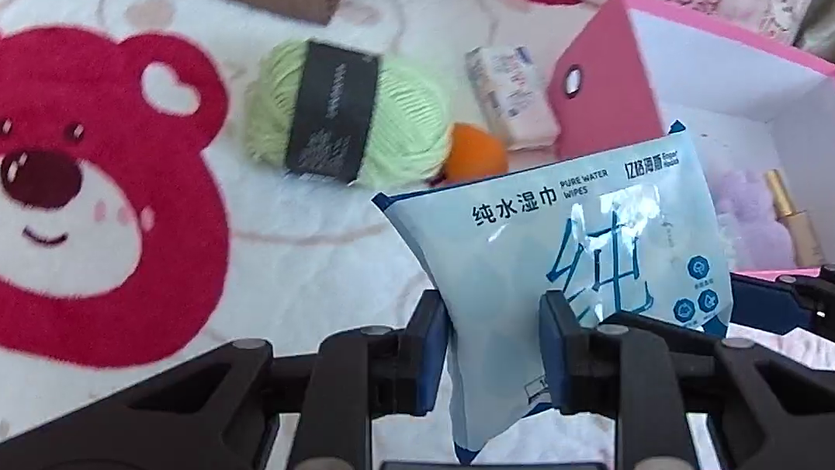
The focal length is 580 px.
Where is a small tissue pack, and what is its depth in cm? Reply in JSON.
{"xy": [511, 93], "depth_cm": 41.0}
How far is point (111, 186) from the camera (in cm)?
27.4
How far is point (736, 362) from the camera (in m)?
0.087
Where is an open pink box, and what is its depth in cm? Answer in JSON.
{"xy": [602, 86], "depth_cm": 37.9}
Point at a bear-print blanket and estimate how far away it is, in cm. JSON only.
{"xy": [56, 195], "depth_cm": 25.5}
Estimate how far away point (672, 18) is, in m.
0.404
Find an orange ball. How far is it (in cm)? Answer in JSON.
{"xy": [477, 151], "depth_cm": 35.9}
